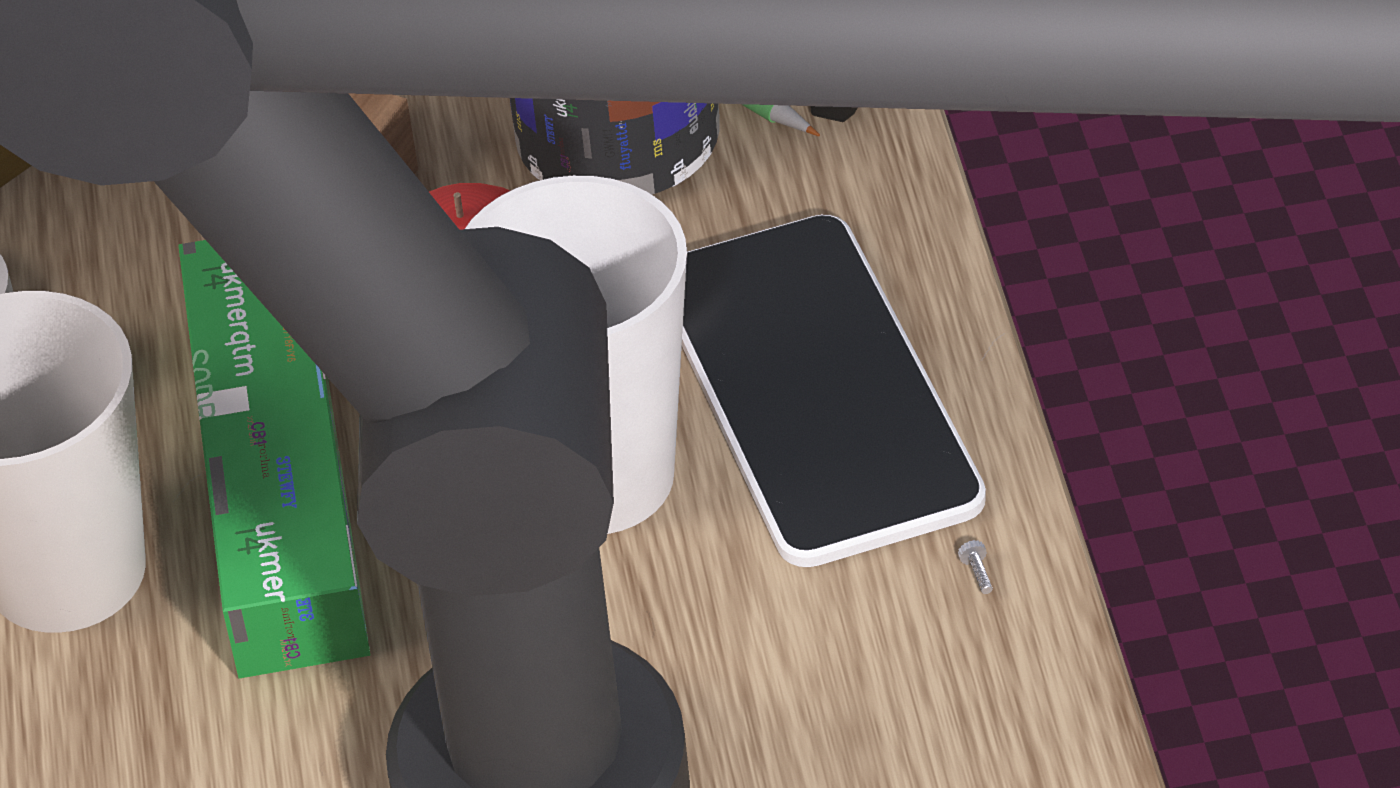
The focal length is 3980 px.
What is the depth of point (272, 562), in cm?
134.2
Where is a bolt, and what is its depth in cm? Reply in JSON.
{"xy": [974, 559], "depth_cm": 136.4}
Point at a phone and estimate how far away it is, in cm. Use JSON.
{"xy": [822, 394], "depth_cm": 141.8}
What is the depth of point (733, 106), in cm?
153.6
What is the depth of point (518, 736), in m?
1.243
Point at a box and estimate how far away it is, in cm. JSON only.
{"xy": [270, 480], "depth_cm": 136.8}
